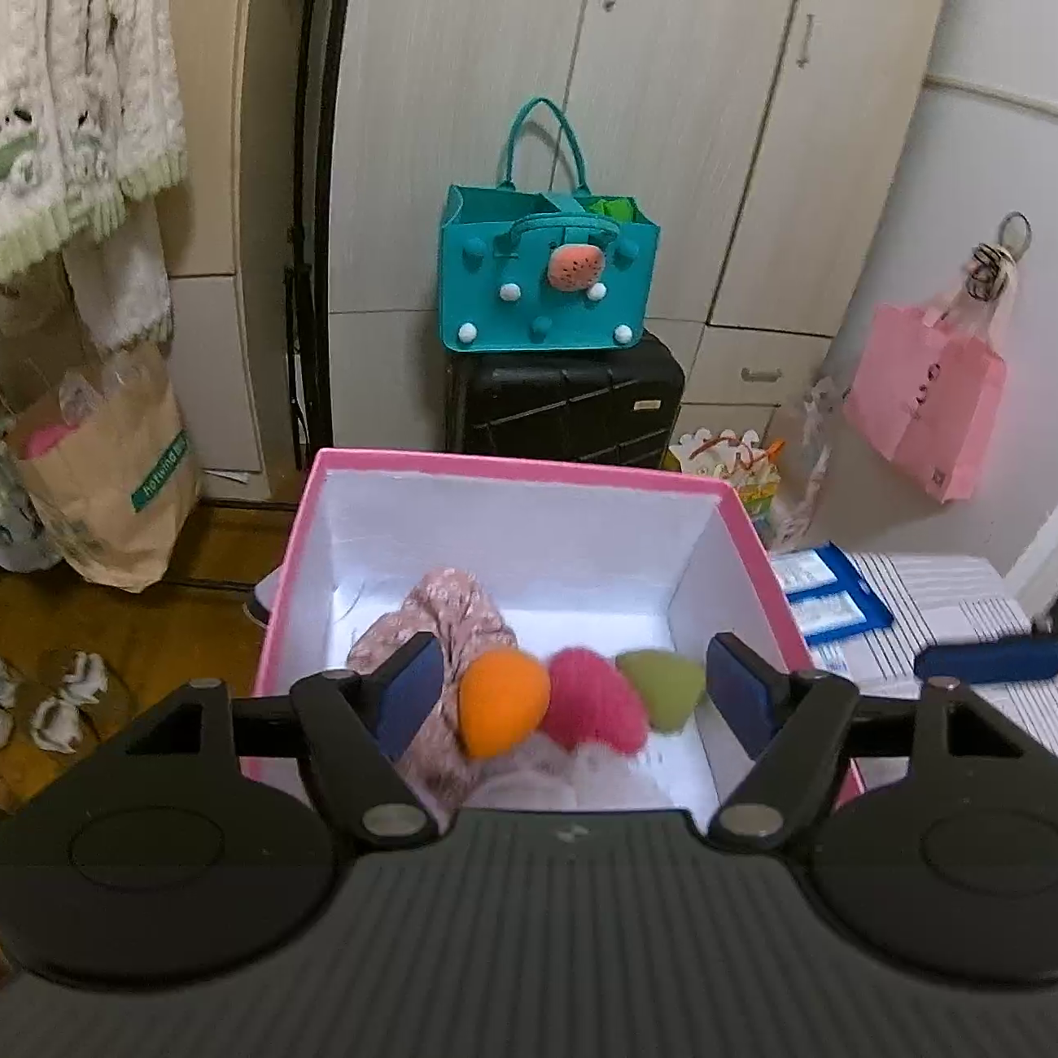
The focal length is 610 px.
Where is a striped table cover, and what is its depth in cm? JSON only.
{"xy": [969, 619], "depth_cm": 41.1}
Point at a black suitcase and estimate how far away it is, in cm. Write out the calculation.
Pixel: (562, 408)
Edge pixels: (446, 385), (680, 402)
Span in pixels = √((680 − 446)² + (402 − 385)²) = 235 px
Actual span ≈ 35.6 cm
Distance from the camera = focal length × actual span ÷ span in pixels = 610 × 35.6 ÷ 235 = 92.4 cm
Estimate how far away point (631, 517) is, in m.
0.299
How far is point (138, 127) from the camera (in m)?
0.542
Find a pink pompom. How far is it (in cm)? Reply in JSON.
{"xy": [595, 701], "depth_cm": 26.2}
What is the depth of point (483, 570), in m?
0.314
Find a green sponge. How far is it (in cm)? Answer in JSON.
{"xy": [664, 684], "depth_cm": 28.8}
